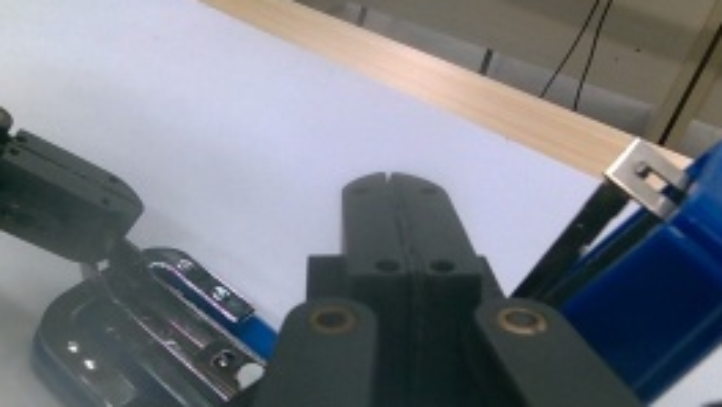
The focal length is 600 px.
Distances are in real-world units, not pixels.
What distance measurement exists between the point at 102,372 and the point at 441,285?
0.124 m

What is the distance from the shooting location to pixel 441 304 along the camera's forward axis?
7.8cm

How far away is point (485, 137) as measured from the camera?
0.315 meters

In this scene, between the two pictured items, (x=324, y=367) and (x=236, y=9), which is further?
(x=236, y=9)

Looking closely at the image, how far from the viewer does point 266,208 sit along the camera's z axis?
250 millimetres

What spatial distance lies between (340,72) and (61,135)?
158mm

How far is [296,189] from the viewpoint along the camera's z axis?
0.859 ft

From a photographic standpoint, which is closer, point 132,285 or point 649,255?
point 649,255

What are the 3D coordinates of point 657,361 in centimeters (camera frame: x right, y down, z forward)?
(3.8, 2.0, 7.8)

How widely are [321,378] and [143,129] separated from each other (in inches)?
9.83

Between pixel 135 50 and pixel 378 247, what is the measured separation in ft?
1.005

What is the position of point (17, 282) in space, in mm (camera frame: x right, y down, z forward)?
(-120, 28, 202)

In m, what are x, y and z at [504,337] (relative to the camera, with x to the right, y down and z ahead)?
(0.016, 0.015, 0.067)

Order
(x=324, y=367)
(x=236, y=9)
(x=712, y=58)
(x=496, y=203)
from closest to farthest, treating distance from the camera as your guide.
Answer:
(x=324, y=367) → (x=496, y=203) → (x=236, y=9) → (x=712, y=58)

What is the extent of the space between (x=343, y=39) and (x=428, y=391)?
15.30 inches

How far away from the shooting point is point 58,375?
0.167 meters

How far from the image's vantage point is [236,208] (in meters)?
0.247

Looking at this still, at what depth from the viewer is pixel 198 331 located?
6.31 inches

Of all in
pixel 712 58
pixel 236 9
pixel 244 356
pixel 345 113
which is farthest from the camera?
pixel 712 58

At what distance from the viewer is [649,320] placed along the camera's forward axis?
0.252 ft

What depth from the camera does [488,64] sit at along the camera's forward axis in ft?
4.923

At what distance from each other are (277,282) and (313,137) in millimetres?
98

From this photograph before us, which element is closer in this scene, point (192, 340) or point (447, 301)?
point (447, 301)
